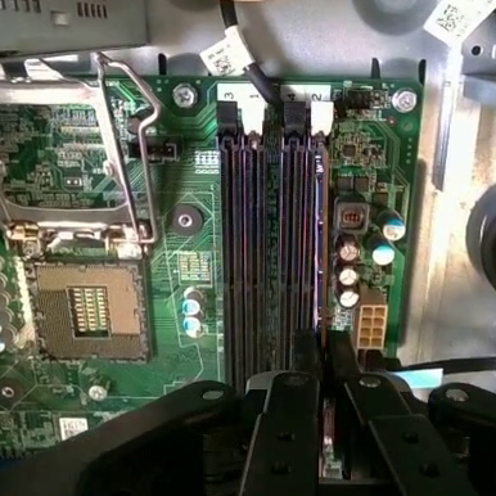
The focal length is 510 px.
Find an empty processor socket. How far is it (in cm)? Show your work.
Pixel: (86, 307)
Opposite edges: (36, 311), (144, 311)
Size in the image = 144 − 36 = 108 px
True size ≈ 4.0 cm
Distance from the camera = focal length × true size / size in the image = 510 × 4.0 / 108 = 18.9 cm
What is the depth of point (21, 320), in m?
0.190
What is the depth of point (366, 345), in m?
0.186
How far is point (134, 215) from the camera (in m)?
0.167
